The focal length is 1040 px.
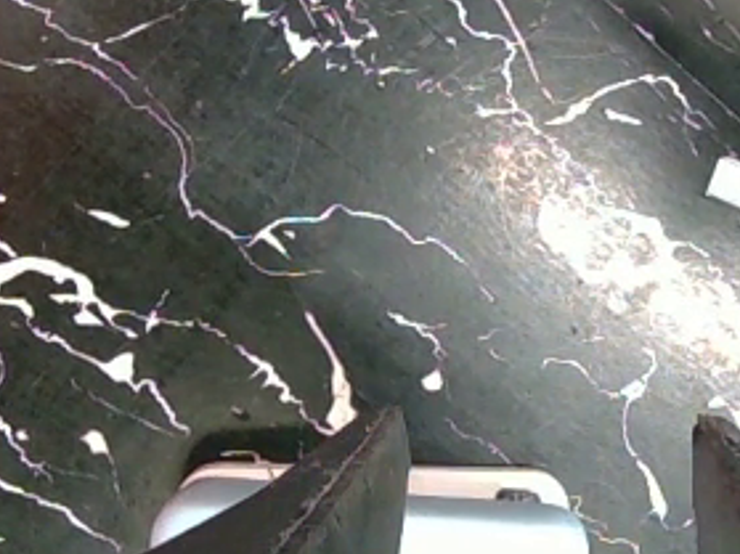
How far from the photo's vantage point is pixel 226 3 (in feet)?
0.928

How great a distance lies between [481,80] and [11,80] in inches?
4.74

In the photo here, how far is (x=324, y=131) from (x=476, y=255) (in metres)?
0.053

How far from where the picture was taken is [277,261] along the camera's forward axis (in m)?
0.287

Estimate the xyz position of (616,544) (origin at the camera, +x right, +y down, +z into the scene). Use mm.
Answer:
(72, 78, 293)

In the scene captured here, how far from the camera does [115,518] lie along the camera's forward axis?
291 mm

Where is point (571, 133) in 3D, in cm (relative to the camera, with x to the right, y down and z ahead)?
(5.6, -4.0, 28.5)

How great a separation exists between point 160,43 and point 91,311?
0.072m

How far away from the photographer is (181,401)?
28.9 centimetres

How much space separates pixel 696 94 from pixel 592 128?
3.2 centimetres

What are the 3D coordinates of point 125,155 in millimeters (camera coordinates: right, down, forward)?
(-62, -32, 285)

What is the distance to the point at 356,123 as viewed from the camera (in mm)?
285

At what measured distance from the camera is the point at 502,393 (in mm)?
290

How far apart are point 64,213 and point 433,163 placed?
96 millimetres

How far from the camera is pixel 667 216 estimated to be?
11.31 inches

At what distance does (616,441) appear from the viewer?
0.291 metres

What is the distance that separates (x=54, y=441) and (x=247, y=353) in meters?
0.055

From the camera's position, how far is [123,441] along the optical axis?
290 millimetres
